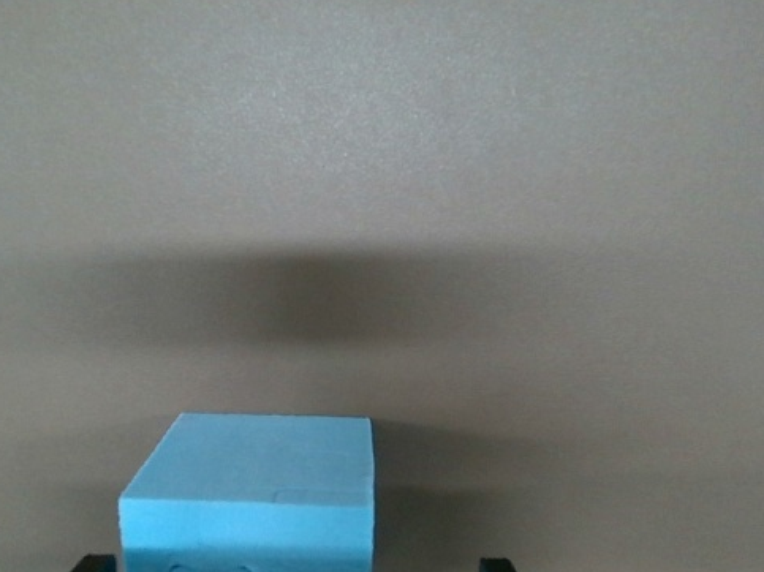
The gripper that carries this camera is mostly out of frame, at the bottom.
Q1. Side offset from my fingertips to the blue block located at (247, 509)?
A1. My estimate is 1.0 cm left.

